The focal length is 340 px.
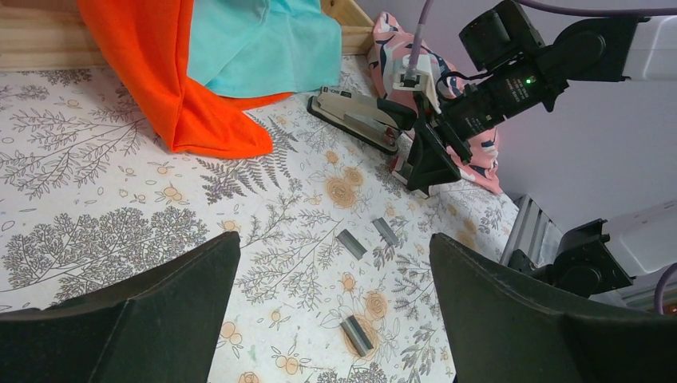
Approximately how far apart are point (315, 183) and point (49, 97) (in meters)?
0.26

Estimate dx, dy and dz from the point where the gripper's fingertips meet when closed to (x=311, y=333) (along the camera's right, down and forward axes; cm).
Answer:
(-2.3, 10.5, 15.7)

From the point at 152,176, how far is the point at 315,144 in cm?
20.6

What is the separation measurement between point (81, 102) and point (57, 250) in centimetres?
14.7

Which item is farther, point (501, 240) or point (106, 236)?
point (501, 240)

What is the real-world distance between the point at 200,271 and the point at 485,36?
408mm

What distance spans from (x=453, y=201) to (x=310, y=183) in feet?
0.88

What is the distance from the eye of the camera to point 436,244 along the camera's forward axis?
0.14 m

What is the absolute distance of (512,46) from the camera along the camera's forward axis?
1.247ft

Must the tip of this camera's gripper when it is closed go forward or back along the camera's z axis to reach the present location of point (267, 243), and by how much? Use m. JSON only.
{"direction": "forward", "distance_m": 0.183}

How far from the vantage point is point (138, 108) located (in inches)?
13.25

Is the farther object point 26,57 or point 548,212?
point 548,212

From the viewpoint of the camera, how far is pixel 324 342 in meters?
0.31

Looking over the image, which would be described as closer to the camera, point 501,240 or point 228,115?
point 228,115

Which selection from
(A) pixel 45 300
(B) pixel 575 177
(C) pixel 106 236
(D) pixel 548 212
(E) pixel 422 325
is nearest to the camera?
(A) pixel 45 300

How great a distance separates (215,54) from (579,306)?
15.87 inches

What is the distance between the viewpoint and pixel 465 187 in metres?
0.61

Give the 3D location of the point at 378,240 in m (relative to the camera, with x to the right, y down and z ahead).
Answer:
(0.046, 0.055, 0.416)

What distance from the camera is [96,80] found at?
0.33m

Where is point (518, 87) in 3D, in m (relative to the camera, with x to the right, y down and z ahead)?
(0.205, -0.124, 0.392)

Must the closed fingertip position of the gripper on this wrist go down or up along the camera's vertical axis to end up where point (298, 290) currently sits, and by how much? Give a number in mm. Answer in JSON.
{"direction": "down", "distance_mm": 71}

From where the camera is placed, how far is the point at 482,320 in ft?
0.31

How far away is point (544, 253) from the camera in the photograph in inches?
24.88

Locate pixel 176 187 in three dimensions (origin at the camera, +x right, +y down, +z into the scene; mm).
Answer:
(-151, -7, 313)

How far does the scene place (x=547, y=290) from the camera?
0.09 m

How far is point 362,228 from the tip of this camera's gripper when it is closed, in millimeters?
266

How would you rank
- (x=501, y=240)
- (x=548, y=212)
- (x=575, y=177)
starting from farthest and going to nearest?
(x=548, y=212), (x=575, y=177), (x=501, y=240)
